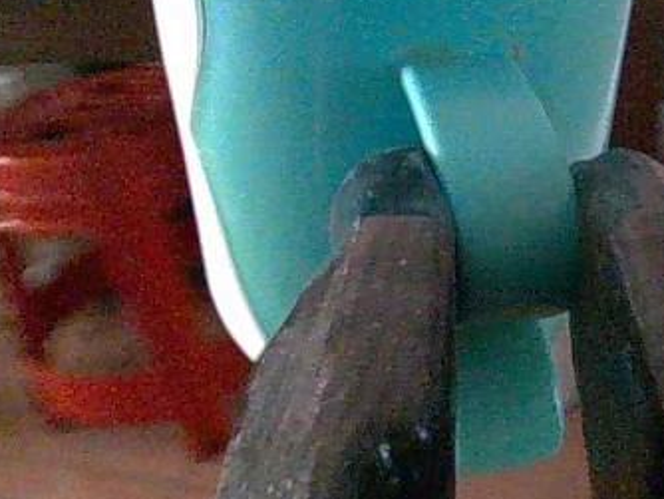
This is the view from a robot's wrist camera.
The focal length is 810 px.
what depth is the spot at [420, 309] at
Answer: 6.9cm.
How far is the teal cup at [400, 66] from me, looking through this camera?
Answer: 10.0cm.
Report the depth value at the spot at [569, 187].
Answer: 8.6cm.
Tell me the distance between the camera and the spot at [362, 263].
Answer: 7.4cm.
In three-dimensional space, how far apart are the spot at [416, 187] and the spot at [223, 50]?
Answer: 3.8cm.
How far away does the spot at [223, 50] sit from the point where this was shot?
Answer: 10.8cm.
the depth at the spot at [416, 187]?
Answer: 8.7cm.
